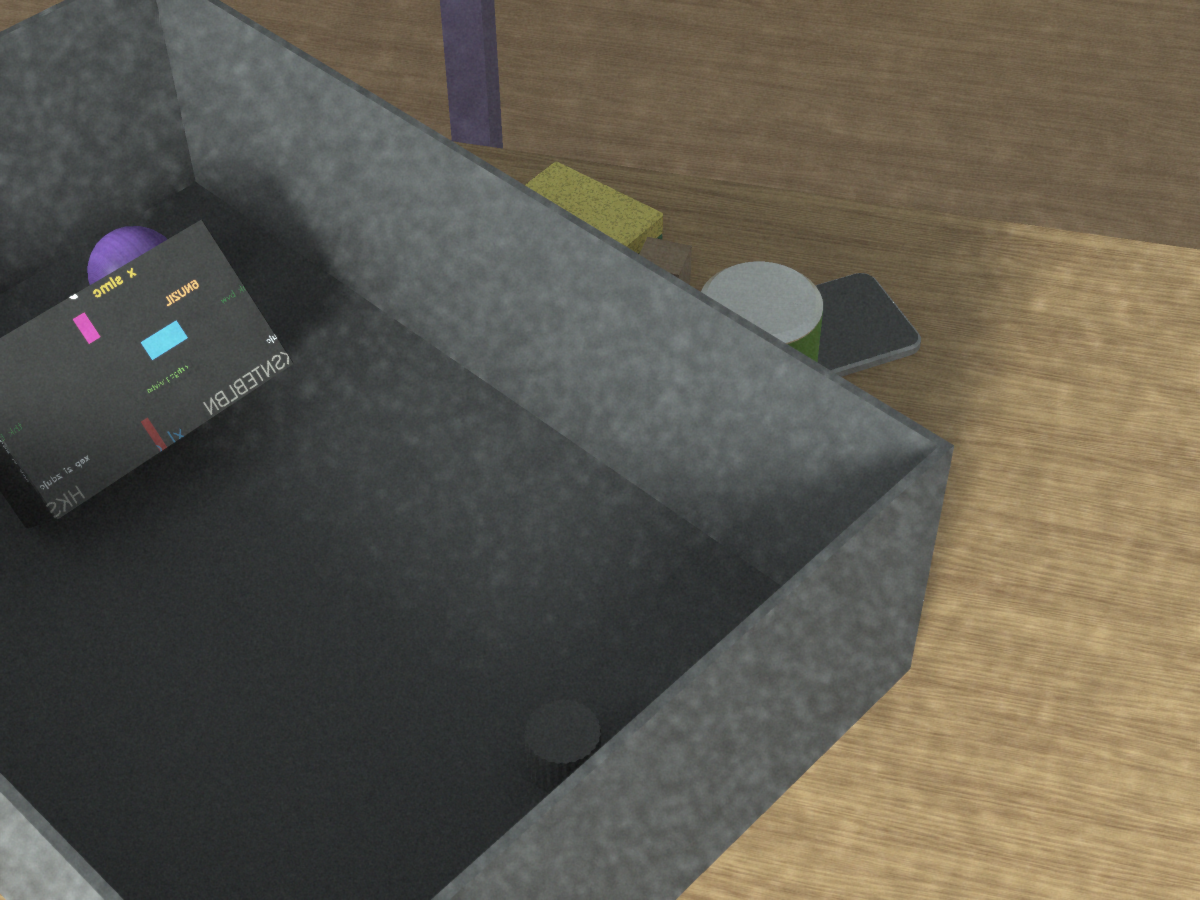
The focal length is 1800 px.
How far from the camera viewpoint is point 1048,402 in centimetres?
106.9

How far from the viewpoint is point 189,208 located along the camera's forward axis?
119.6 centimetres

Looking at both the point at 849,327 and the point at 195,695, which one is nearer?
the point at 195,695

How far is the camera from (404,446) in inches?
41.14

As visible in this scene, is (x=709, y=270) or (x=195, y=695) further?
(x=709, y=270)

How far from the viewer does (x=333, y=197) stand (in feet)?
3.574

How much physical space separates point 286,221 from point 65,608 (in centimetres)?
31.0

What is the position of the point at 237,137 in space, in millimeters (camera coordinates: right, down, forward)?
(-229, -198, 1136)

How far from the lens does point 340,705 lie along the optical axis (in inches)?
36.24

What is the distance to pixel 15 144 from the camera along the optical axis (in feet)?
3.570

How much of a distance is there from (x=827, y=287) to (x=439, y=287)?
24.8 centimetres

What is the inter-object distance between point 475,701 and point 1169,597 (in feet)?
1.236

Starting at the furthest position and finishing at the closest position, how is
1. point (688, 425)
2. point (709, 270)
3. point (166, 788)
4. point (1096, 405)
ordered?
point (709, 270), point (1096, 405), point (688, 425), point (166, 788)

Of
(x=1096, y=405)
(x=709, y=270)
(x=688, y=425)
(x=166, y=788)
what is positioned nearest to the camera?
(x=166, y=788)

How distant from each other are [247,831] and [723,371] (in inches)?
12.77

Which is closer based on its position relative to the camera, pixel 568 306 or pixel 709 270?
pixel 568 306

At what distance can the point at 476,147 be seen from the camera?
124.3 centimetres

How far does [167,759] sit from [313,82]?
392 millimetres

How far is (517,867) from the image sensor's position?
690 millimetres

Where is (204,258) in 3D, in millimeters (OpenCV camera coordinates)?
(-222, -107, 1008)

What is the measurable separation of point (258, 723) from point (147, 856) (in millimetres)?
88

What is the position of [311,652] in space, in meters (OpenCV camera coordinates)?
(-0.152, 0.106, 0.944)

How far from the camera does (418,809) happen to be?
87.8cm
